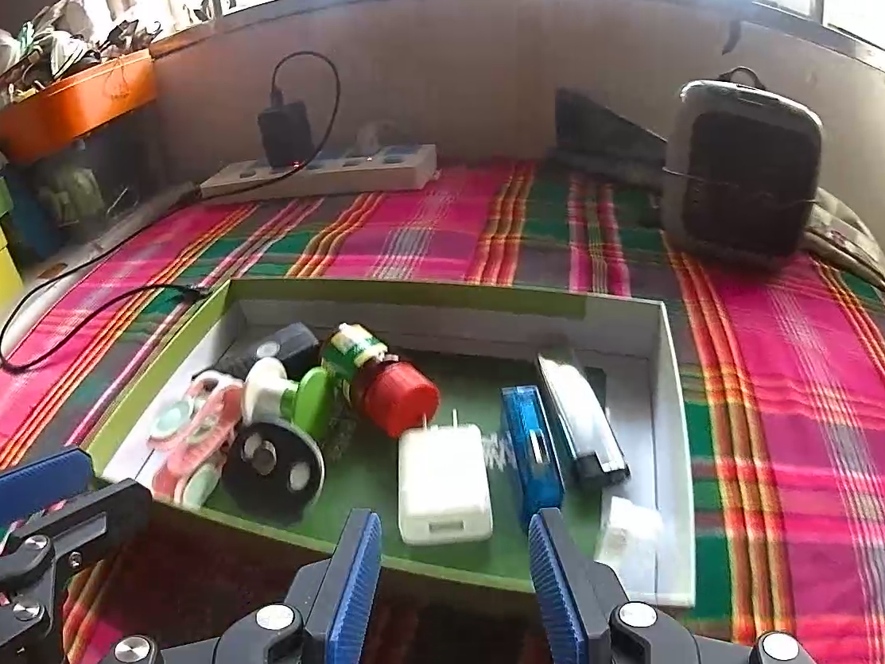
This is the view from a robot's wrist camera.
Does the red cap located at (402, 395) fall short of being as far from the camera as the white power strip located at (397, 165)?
yes
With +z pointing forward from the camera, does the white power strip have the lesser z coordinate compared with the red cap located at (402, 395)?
no
